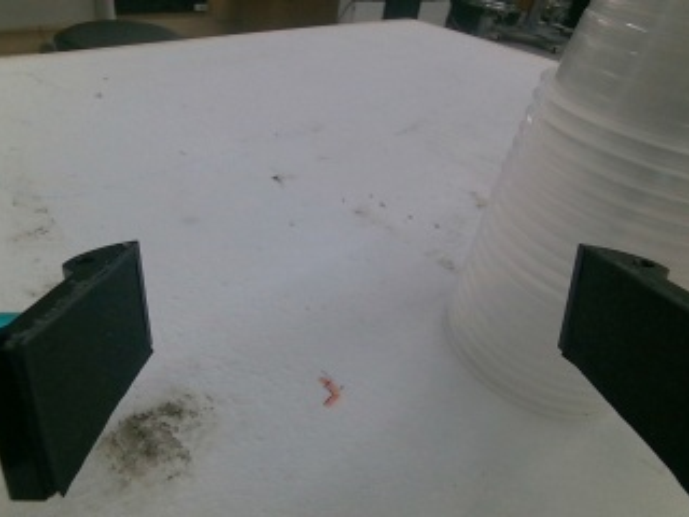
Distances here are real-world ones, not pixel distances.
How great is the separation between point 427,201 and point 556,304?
130 mm

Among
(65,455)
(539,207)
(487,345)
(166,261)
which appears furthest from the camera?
(166,261)

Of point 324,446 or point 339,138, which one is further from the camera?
point 339,138

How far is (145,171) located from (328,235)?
0.338 feet

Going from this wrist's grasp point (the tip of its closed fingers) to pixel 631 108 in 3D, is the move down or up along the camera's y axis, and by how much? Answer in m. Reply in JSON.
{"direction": "up", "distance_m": 0.041}

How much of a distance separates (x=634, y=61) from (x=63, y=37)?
4.005ft

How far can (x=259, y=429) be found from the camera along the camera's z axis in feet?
0.433

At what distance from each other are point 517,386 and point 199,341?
0.346 feet

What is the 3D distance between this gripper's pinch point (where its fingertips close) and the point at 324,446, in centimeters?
5.2

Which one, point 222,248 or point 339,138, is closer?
point 222,248

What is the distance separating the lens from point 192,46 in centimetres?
42.5

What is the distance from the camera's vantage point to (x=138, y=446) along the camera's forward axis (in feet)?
0.396

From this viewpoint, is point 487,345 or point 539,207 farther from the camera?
point 487,345

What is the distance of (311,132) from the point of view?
308 mm

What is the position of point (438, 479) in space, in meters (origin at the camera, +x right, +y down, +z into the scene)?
(0.026, 0.061, 0.131)

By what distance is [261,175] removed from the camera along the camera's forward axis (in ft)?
0.821

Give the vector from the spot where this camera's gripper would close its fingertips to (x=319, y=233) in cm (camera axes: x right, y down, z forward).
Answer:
(-1.4, -1.8, 10.3)

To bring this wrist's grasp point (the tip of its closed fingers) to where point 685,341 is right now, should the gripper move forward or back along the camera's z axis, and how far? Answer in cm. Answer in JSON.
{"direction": "back", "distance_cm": 3.9}

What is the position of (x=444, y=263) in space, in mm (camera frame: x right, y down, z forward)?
(45, 2, 214)

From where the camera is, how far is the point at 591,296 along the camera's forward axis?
0.312 ft

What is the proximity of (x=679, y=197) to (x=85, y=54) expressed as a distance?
16.05 inches

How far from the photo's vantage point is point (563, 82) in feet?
0.421

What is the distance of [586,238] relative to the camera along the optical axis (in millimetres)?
127

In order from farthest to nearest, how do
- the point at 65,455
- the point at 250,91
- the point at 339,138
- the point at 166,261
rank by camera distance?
the point at 250,91 → the point at 339,138 → the point at 166,261 → the point at 65,455

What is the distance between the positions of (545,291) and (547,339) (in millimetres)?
15

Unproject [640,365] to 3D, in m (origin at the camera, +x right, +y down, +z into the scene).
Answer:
(0.050, 0.018, 0.082)

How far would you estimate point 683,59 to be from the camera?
0.347 ft
